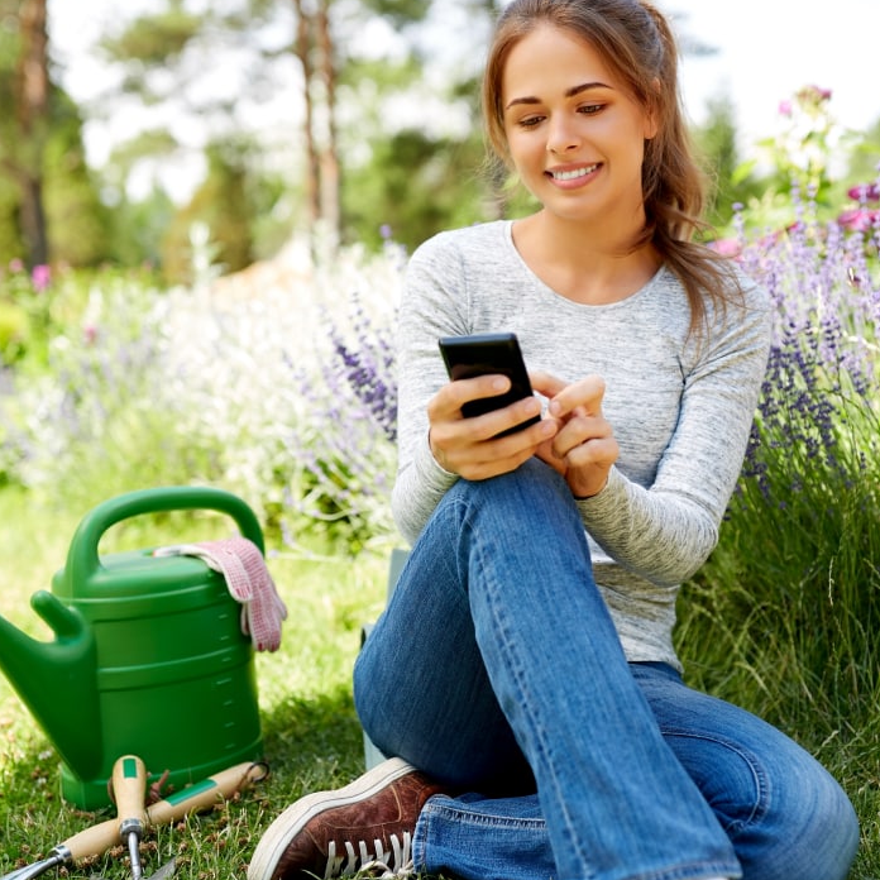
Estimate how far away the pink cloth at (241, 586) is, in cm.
211.1
